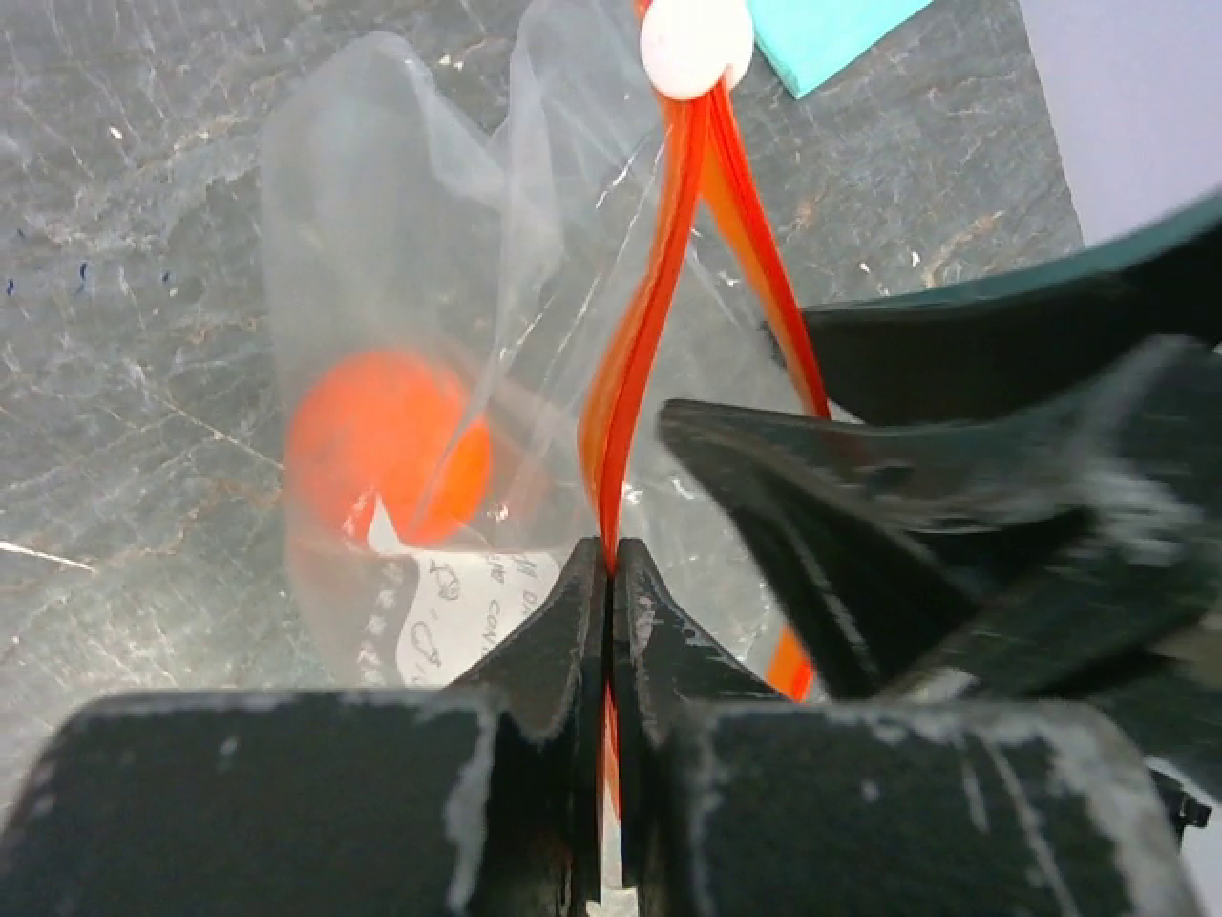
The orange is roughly 96 mm across.
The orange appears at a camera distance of 368 mm.
